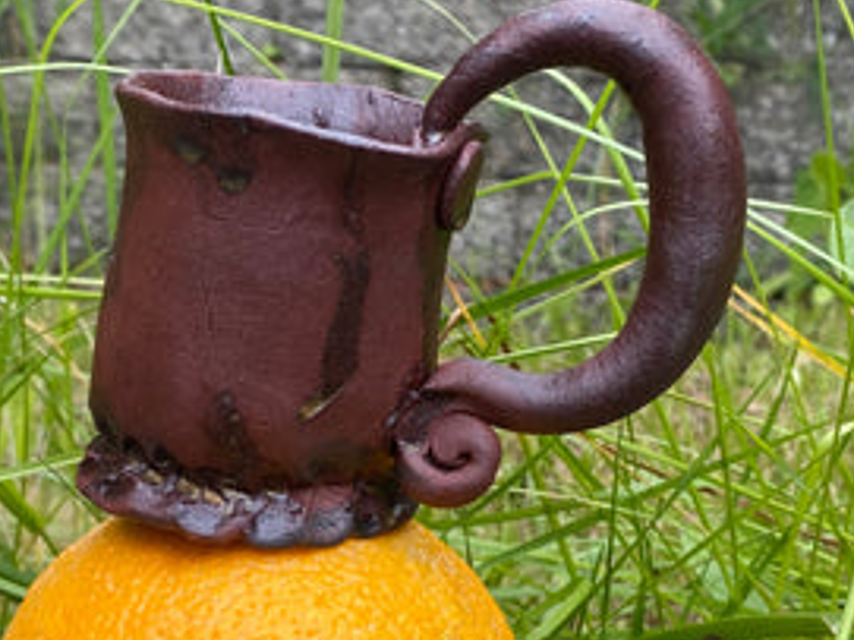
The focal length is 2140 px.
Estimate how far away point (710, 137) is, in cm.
29.4
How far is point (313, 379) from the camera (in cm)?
30.6
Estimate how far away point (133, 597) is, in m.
0.31
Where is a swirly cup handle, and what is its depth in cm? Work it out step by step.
Location: (672, 244)
Edge pixels: (464, 502), (672, 23)
Apparent span = sqrt((672 - 464)^2 + (502 - 23)^2) = 522 px
Actual span: about 7.3 cm
Distance = focal length * actual span / apparent span = 2140 * 7.3 / 522 = 29.9 cm
